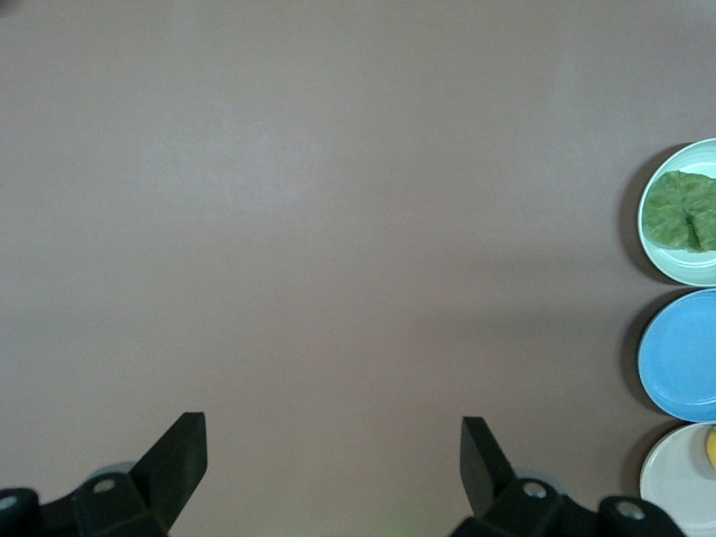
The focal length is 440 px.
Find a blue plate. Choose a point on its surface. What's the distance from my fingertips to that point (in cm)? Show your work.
Where the fingertips would meet: at (334, 437), depth ≈ 16.4 cm
Blue plate: at (677, 349), depth ≈ 61.4 cm
Ahead = object depth - fingertip depth = 61.4 - 16.4 = 45.0 cm
Right of the fingertips ≈ 46.2 cm
Down from the fingertips ≈ 4.7 cm
Total distance = sqrt(ahead^2 + right^2 + down^2) = sqrt(45.0^2 + 46.2^2 + 4.7^2) = 64.7 cm
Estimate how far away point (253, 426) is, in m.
0.674
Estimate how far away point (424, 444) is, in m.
0.668
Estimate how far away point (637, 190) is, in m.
0.601
